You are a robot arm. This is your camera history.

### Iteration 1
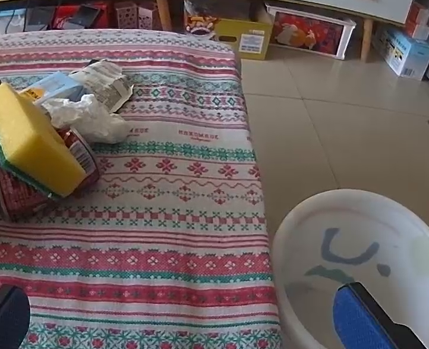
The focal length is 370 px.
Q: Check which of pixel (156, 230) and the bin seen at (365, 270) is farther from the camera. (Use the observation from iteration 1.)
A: The bin seen at (365, 270).
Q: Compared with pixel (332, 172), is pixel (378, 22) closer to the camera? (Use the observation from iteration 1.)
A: No.

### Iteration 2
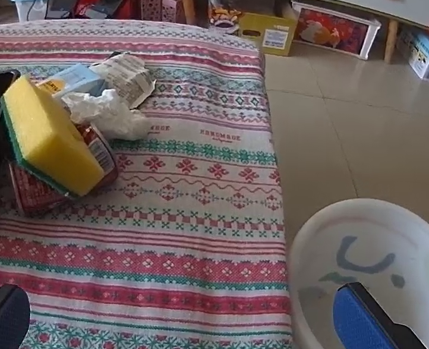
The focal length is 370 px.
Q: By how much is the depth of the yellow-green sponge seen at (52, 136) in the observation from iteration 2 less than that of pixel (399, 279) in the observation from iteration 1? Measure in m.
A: 0.161 m.
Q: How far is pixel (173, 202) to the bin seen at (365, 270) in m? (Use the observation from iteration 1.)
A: 0.254 m.

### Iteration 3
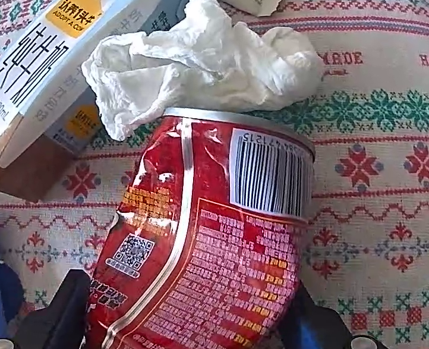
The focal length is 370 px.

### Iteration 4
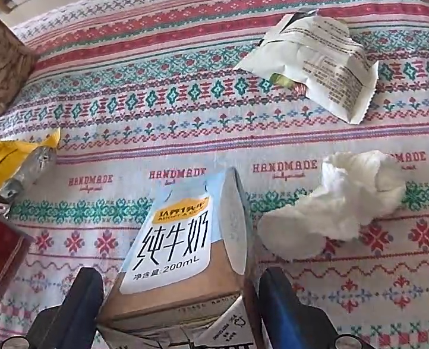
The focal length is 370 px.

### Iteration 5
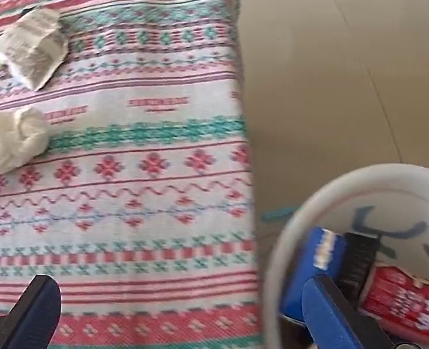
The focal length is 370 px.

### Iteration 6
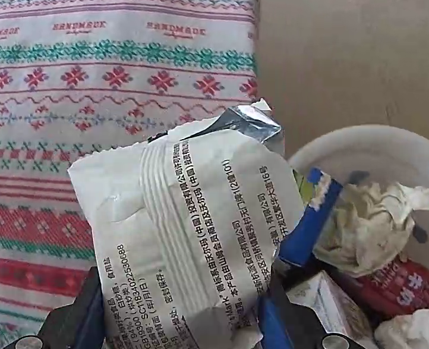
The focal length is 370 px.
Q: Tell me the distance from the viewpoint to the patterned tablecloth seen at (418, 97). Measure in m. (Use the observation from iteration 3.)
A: 0.136 m.
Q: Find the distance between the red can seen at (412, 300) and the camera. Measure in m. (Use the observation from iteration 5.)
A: 0.236 m.
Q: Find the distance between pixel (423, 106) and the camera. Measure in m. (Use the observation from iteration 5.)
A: 0.617 m.
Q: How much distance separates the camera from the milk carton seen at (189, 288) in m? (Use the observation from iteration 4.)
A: 0.099 m.
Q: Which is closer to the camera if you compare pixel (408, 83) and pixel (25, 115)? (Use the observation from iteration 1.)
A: Pixel (25, 115).
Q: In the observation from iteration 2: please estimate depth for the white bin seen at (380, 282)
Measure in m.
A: 0.389 m.
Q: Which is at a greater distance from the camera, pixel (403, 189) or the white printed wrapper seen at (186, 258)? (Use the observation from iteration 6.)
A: Pixel (403, 189).
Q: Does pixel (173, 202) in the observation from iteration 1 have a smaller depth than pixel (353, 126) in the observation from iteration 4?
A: No.
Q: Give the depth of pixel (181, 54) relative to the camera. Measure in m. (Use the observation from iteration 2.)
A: 0.446 m.
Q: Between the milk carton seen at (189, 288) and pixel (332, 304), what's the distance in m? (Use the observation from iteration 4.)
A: 0.114 m.
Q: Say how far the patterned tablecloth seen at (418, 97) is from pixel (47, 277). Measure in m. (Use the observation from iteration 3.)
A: 0.174 m.
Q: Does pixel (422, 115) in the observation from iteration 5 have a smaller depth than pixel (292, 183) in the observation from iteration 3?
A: No.
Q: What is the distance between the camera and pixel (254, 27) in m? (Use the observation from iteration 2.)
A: 1.067 m.
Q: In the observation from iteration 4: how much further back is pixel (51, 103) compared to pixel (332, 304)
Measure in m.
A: 0.121 m.
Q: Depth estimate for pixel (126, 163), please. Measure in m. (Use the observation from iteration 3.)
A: 0.147 m.
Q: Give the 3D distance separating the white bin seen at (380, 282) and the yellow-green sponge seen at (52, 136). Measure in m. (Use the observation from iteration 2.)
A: 0.378 m.
